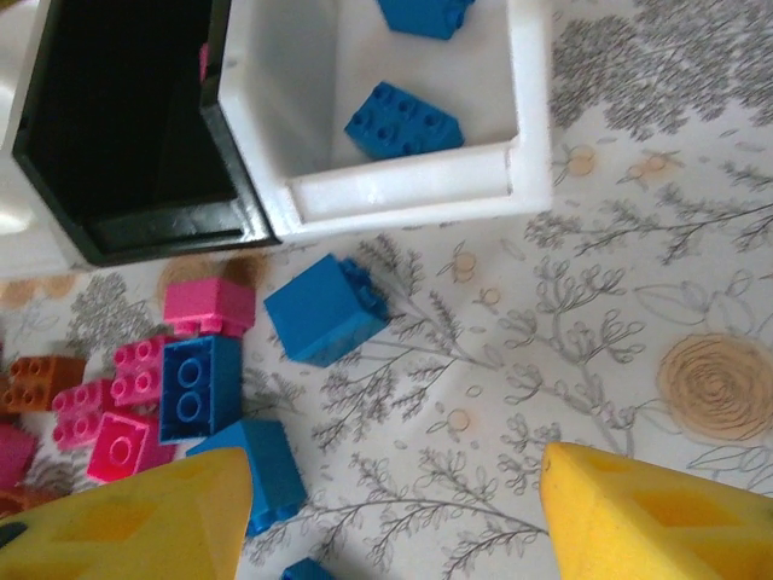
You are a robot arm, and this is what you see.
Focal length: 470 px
If the box drawn around the pink brick seen at (x=213, y=305) is expanded until it covers the larger blue lego seen at (x=436, y=18) too, which vertical edge of the box stays where it was, the right or left one?
left
Sweeping the gripper from the image's right edge toward its left edge, which object does it meet first, the larger blue lego seen at (x=436, y=18) or the blue brick seen at (x=202, y=367)?
the larger blue lego
